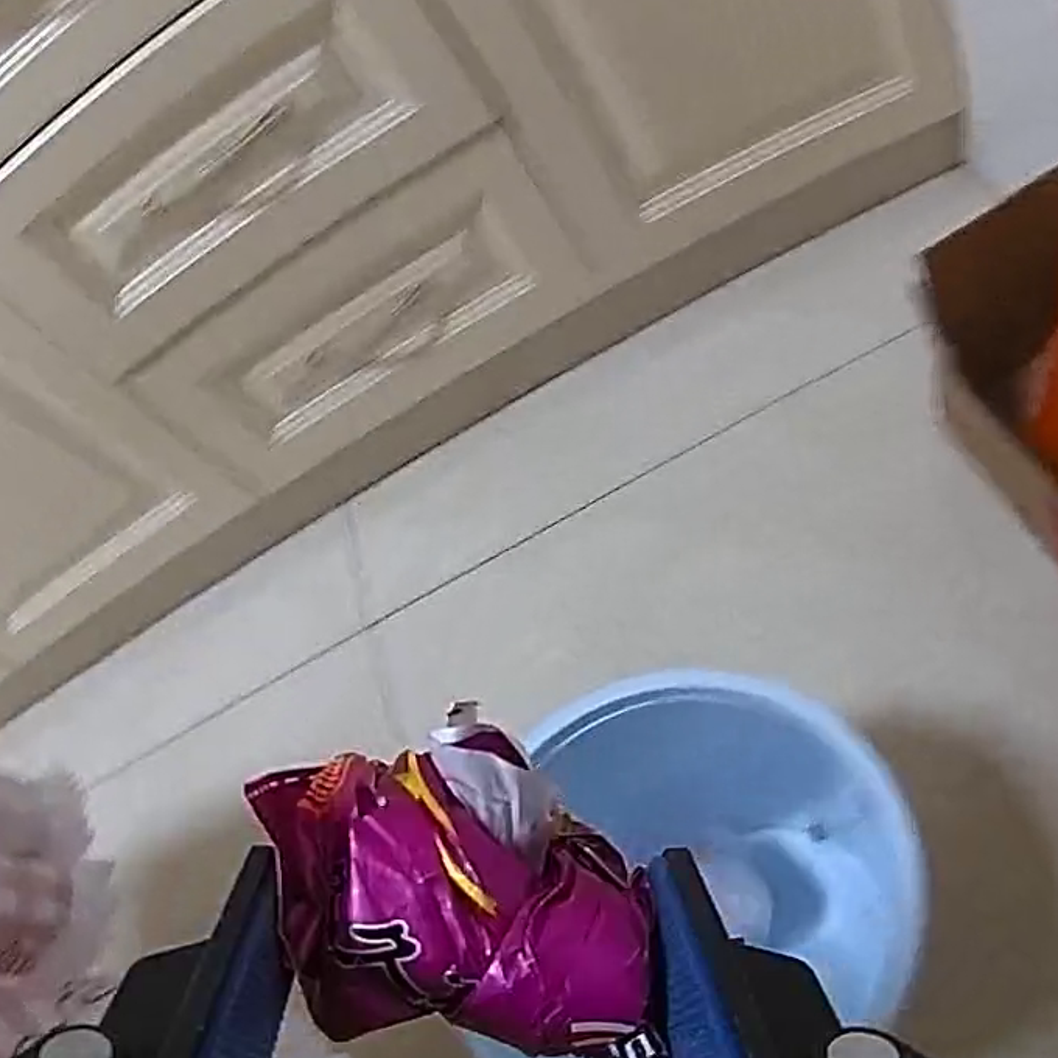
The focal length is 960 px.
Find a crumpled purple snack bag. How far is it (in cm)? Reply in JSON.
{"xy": [467, 912], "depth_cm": 11.0}
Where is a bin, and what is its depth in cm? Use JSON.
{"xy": [752, 797], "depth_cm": 60.5}
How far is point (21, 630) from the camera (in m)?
1.037
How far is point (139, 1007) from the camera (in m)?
0.087
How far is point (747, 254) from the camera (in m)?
0.869
